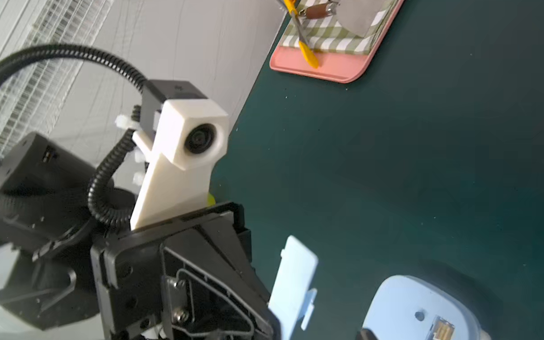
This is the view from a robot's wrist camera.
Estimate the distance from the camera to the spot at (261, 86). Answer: 29.0 in
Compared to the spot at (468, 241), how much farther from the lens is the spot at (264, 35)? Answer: 18.8 in
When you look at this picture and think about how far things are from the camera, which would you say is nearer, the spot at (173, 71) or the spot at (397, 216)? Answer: The spot at (397, 216)
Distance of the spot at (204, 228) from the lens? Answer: 7.1 in
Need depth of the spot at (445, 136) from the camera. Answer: 13.9 in
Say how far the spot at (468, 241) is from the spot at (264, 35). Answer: 25.5 in
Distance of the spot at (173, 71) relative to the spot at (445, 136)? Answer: 22.0 in
